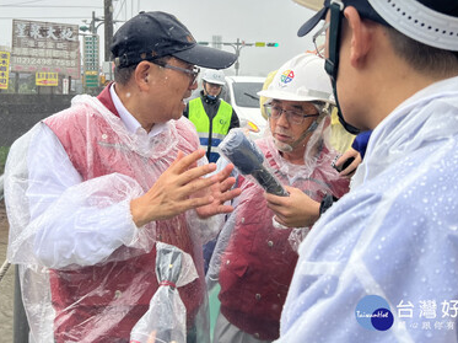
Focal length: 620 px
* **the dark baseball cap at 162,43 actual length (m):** 0.27
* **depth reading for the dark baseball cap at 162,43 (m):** 1.36
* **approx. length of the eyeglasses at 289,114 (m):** 0.15
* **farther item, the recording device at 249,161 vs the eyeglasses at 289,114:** eyeglasses
